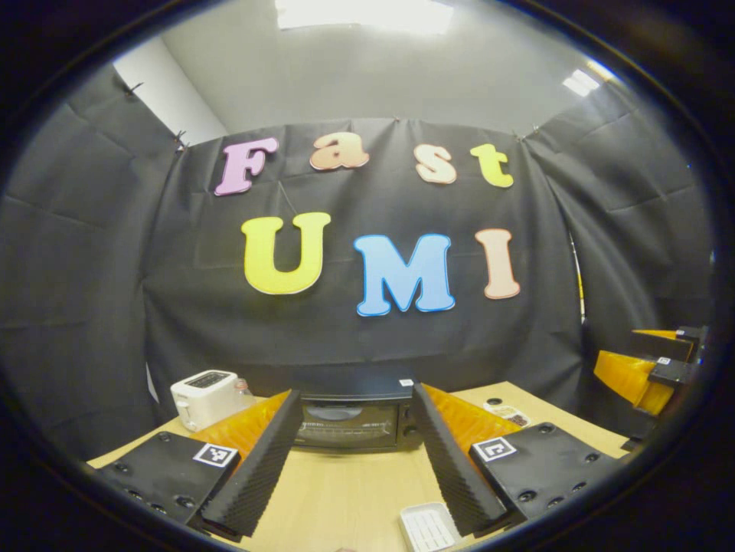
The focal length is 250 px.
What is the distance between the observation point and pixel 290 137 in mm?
1003

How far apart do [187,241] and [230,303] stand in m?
0.392

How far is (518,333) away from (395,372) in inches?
24.70

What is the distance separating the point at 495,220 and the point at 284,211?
0.914m

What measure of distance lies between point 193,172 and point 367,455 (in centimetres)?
153.1

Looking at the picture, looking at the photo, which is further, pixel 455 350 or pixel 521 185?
pixel 521 185

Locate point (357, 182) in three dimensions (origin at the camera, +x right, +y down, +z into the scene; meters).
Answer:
(-0.034, -0.442, 0.950)

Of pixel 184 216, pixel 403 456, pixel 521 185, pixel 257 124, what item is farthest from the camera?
pixel 257 124

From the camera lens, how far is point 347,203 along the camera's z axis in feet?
3.065

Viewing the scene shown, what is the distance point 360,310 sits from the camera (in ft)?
2.836

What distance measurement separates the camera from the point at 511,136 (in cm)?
105.7

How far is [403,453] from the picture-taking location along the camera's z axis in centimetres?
46.0

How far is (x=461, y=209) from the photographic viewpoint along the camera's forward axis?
966 millimetres

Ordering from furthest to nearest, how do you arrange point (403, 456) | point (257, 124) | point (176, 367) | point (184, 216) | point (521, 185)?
point (257, 124), point (521, 185), point (184, 216), point (176, 367), point (403, 456)

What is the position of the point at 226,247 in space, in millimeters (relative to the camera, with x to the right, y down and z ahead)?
(-569, -135, 870)

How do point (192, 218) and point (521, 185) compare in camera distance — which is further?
point (521, 185)

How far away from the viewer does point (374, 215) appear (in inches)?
36.72

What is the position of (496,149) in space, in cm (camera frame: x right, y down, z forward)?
(72.3, -78.5, 104.2)

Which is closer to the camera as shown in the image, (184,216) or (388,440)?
(388,440)

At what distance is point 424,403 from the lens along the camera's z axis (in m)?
0.120

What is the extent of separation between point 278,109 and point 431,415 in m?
2.581

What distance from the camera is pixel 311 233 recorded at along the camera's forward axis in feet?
2.941

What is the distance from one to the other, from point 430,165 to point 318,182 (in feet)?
1.671
